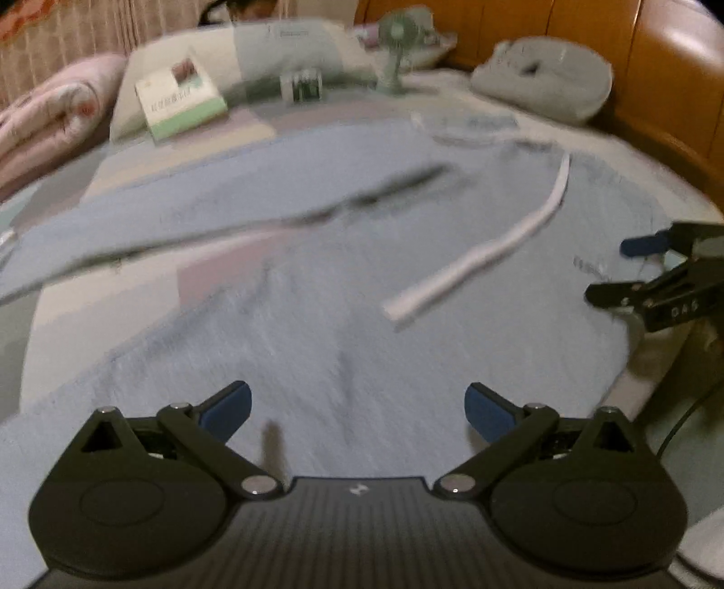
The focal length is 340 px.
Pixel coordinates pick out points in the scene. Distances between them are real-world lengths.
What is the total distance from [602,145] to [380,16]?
126.1 cm

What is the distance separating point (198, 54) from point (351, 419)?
2.743 ft

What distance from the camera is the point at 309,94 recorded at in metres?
0.595

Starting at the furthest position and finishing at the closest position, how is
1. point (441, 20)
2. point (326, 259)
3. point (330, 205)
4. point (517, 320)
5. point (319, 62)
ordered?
point (441, 20) > point (319, 62) > point (330, 205) > point (326, 259) > point (517, 320)

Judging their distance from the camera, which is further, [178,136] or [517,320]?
[178,136]

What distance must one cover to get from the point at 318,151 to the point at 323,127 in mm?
86

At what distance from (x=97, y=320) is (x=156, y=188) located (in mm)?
228

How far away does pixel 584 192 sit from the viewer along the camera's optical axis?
0.322m

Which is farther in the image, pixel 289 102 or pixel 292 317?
pixel 289 102

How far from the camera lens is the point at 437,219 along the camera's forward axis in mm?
282

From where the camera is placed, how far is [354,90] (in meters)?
0.662

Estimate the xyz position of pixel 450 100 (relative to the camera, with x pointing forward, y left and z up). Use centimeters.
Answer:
(61.6, -20.2, 44.3)

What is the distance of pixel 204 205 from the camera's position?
32.1 centimetres

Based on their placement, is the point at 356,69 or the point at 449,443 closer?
the point at 449,443

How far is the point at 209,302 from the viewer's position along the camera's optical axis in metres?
0.224

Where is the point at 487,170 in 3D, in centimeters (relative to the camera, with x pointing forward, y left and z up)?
(34.4, -14.9, 15.4)

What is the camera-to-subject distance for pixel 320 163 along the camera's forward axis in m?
0.371

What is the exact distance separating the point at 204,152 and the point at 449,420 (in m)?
0.496

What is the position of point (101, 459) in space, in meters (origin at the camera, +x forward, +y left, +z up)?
(0.053, 0.058, -0.035)

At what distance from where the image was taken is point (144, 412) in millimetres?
167

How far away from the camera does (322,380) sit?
7.23 inches

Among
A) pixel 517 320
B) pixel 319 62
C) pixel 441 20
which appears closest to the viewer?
pixel 517 320

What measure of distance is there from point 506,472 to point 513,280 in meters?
0.197
